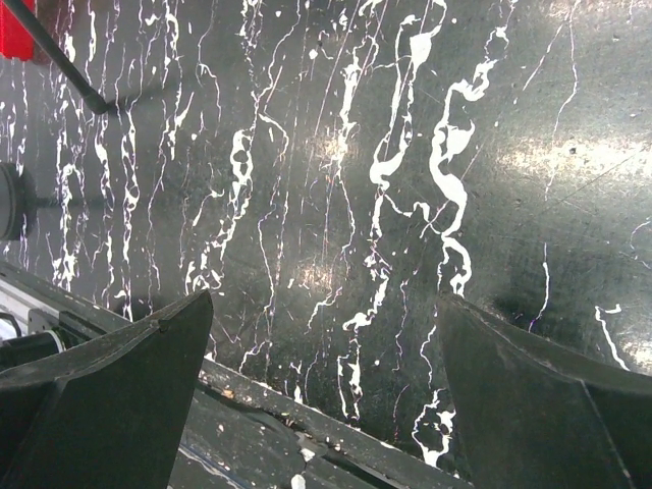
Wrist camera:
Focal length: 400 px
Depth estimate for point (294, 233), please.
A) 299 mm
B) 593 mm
A
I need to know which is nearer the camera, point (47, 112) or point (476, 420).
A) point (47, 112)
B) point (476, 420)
B
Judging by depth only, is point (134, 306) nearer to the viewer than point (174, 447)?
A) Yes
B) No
B
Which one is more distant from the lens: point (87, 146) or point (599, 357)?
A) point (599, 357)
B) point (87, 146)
B
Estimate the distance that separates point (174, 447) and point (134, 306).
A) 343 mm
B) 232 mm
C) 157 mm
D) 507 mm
A
